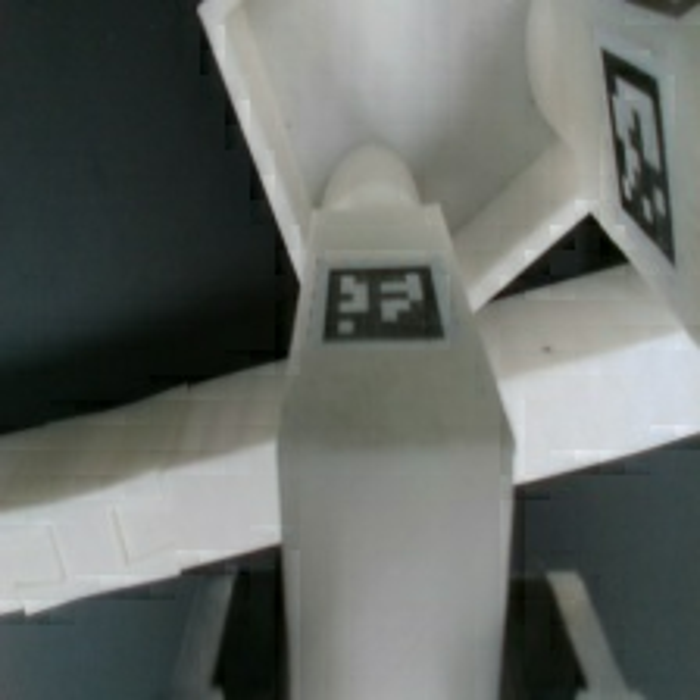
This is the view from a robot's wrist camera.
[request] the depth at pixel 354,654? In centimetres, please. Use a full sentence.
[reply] The range from the camera to pixel 354,654 is 6.6 cm.
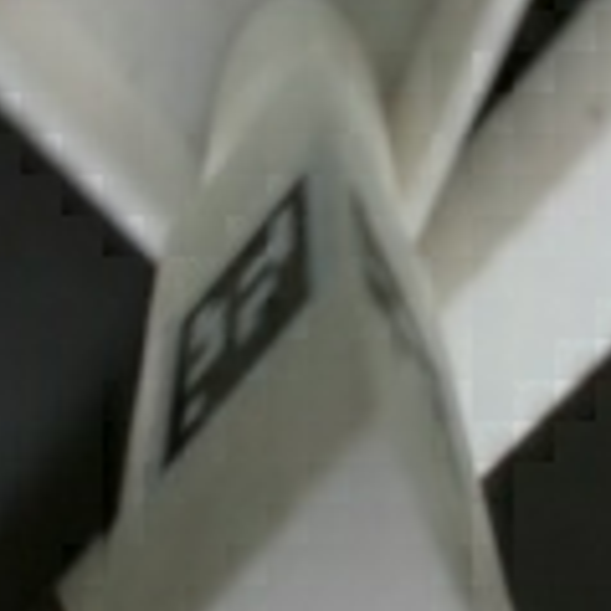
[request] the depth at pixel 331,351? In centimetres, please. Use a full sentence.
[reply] The range from the camera to pixel 331,351 is 7.6 cm.
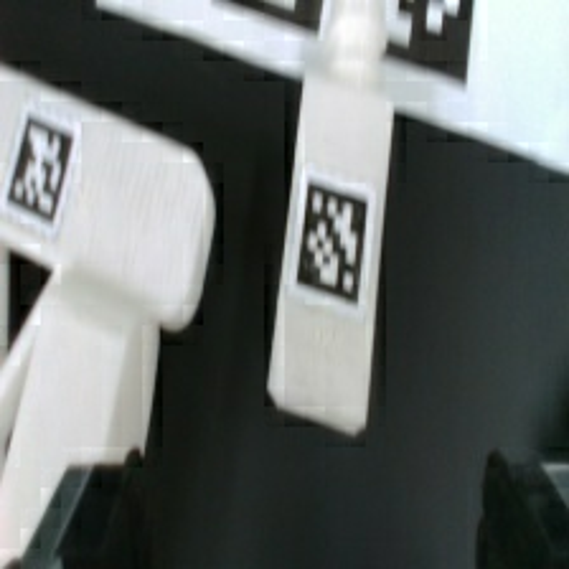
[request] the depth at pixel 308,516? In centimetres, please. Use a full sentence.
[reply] The range from the camera to pixel 308,516 is 14.6 cm.
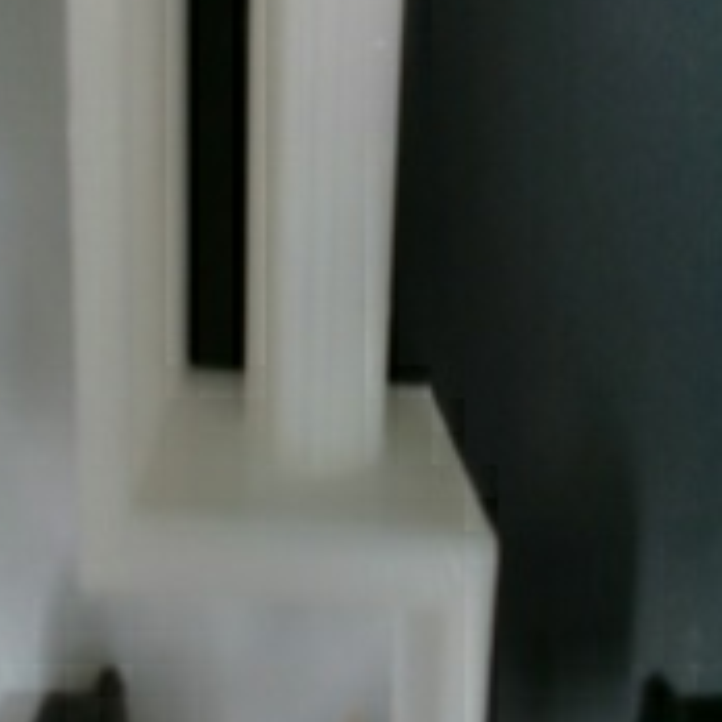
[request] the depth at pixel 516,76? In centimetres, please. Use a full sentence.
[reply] The range from the camera to pixel 516,76 is 8.1 cm.
